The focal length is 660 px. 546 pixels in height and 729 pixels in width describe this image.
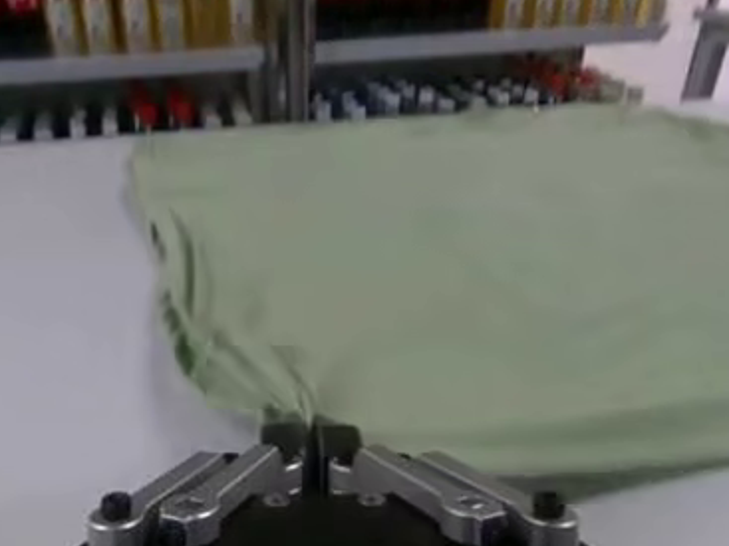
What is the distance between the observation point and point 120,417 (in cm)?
26.9

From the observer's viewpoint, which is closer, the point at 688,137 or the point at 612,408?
the point at 612,408

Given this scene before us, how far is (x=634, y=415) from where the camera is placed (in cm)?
28.6

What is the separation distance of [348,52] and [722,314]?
1.182 metres

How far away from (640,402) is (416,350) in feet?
0.318

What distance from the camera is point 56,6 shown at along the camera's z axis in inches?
47.78

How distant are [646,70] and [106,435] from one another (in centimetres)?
230.6

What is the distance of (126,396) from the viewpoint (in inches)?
11.04

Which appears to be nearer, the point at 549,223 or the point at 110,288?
the point at 110,288

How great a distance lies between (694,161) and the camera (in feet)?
1.944

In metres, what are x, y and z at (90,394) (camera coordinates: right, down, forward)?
(-0.123, 0.054, 0.279)

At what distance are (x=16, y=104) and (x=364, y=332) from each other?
4.804 feet

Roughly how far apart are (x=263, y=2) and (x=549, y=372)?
121.2cm

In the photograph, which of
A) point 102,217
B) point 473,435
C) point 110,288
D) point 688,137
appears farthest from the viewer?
point 688,137

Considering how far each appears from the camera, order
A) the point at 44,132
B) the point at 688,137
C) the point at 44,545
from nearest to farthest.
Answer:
1. the point at 44,545
2. the point at 688,137
3. the point at 44,132

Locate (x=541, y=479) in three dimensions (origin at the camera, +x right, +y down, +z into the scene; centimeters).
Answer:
(7.0, 8.4, 27.7)

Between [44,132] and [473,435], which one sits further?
[44,132]

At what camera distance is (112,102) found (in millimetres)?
1494

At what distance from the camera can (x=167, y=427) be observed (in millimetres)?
267

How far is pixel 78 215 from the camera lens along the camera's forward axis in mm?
441

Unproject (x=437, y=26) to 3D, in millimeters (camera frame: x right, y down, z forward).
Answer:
(159, -552, 1510)

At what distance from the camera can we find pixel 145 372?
0.297m

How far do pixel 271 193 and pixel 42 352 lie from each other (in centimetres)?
23.3
